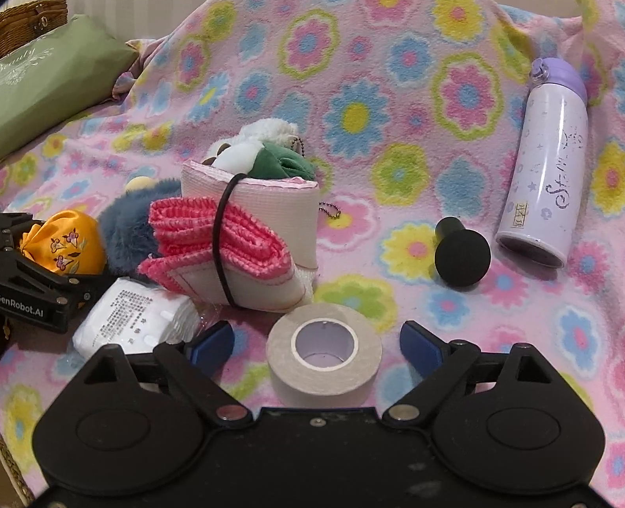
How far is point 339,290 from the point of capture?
17.3 cm

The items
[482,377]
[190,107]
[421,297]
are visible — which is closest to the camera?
[482,377]

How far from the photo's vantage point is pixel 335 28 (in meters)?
0.228

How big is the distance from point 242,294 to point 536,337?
0.543 ft

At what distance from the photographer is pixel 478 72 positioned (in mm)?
191

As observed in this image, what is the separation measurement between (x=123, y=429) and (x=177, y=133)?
1.160 ft

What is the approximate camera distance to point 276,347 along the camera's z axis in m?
0.114

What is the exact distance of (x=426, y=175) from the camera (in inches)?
9.10

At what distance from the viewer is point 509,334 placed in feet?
0.453

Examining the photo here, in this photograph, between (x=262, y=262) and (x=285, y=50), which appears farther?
(x=285, y=50)

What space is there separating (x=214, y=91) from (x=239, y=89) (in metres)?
0.044

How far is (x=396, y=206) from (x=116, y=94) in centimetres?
54.2

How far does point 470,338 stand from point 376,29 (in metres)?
0.270

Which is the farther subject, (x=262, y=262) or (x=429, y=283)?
(x=429, y=283)

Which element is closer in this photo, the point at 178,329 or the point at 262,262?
the point at 262,262

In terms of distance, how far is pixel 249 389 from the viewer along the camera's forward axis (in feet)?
0.398

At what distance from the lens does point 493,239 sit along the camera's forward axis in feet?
0.678

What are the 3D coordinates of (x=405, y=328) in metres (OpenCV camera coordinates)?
(0.042, 0.034, 0.127)

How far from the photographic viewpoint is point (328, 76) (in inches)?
9.70

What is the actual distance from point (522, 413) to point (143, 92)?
21.47 inches

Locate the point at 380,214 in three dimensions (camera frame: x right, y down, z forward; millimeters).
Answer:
(56, -33, 238)

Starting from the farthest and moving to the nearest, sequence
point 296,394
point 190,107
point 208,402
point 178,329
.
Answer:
point 190,107 > point 178,329 > point 296,394 > point 208,402

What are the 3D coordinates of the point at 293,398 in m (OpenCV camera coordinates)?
(-0.008, 0.057, 0.106)
